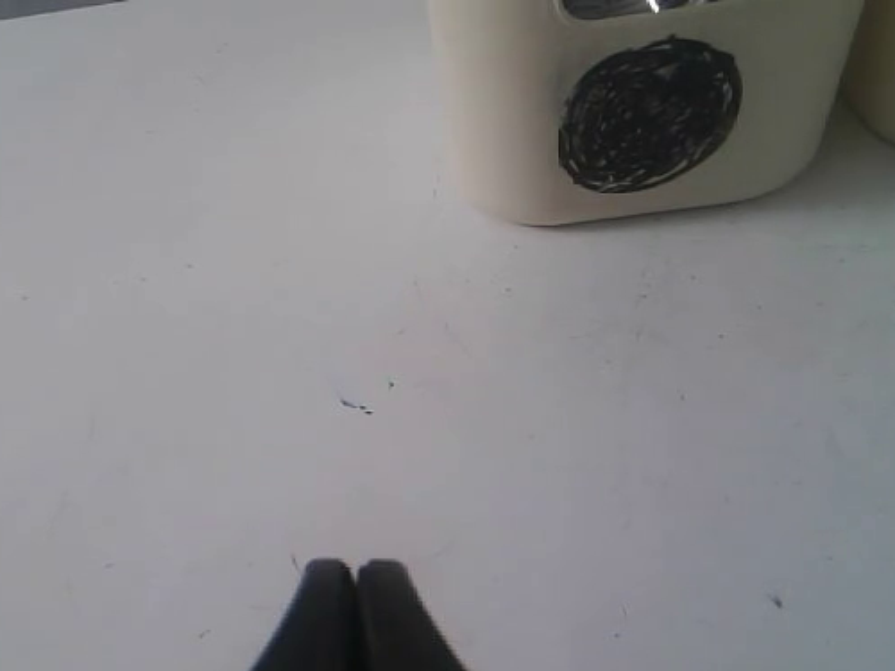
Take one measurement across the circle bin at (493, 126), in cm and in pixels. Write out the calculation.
Actual size: about 14.4 cm
Opposite edges: (453, 112), (829, 112)
Size in pixels = 829 - 453 = 376 px
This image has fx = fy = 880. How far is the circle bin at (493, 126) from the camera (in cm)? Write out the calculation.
Distance = focal length * actual size / size in pixels = 880 * 14.4 / 376 = 33.7 cm
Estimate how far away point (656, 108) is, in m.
0.327
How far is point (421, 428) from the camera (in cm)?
30.7
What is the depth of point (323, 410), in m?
0.320
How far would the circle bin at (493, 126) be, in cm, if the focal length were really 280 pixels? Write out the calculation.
Distance = focal length * actual size / size in pixels = 280 * 14.4 / 376 = 10.7 cm
